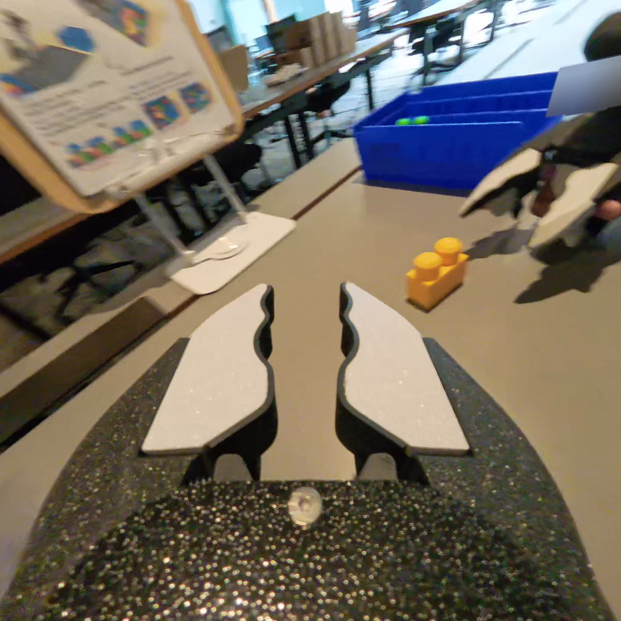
Taking depth into account, the instruction board seen at (96, 82) and the blue bin seen at (457, 144) are 51.3 cm apart.
The distance from the camera to the spot at pixel (169, 419) is 6.8 cm.
The distance from the camera to the blue bin seen at (457, 144) is 43.5 cm.
The camera sees the instruction board seen at (96, 82) at a depth of 37.9 cm.
Relative to the camera, the block seen at (437, 277) sits at a depth of 31.0 cm.
By my estimate, the spot at pixel (263, 168) is 287.7 cm from the camera.
Taking depth into account, the spot at pixel (190, 321) and the block seen at (437, 277) are 33.8 cm apart.
